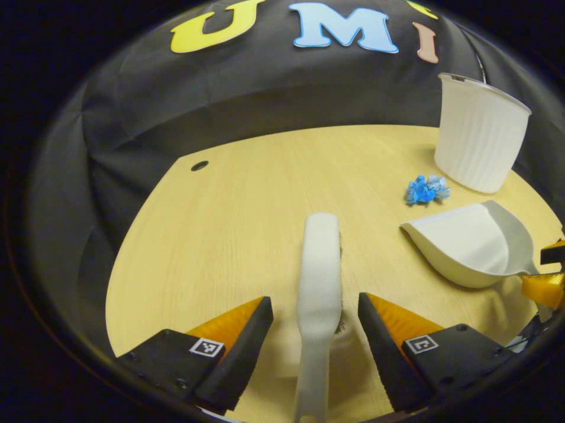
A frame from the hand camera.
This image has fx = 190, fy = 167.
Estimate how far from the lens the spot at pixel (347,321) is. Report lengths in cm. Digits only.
15.5
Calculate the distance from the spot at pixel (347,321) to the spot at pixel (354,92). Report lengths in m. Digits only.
0.672
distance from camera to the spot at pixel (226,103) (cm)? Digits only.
47.8
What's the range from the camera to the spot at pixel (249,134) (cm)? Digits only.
56.9
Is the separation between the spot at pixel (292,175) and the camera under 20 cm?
no
